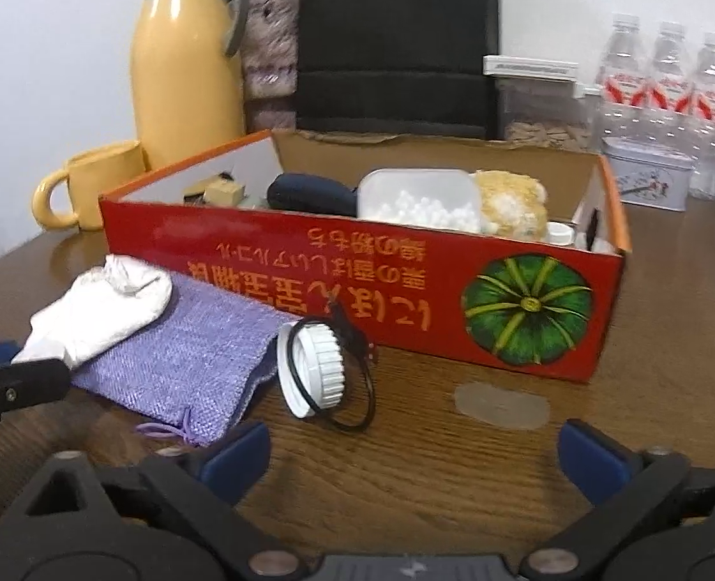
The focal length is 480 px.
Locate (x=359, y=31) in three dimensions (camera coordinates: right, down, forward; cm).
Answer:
(-0.6, -32.4, 53.6)

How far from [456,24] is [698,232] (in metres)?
0.35

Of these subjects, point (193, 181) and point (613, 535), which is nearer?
point (613, 535)

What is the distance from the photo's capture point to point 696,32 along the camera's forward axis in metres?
0.44

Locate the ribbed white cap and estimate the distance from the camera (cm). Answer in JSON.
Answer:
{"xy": [315, 369], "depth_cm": 19.1}

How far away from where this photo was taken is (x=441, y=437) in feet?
0.63

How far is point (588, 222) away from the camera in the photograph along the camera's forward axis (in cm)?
32.3

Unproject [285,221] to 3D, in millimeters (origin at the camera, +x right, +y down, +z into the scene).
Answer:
(-37, -35, 236)

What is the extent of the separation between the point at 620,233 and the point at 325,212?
0.19m

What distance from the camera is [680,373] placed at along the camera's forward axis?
21.1 cm

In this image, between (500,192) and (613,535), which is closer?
(613,535)

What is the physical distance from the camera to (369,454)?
187mm

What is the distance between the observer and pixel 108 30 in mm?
805

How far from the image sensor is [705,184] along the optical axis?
1.641 feet

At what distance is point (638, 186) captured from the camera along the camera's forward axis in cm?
45.6

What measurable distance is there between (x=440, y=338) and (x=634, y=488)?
0.17 metres

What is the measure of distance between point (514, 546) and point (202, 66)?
536mm
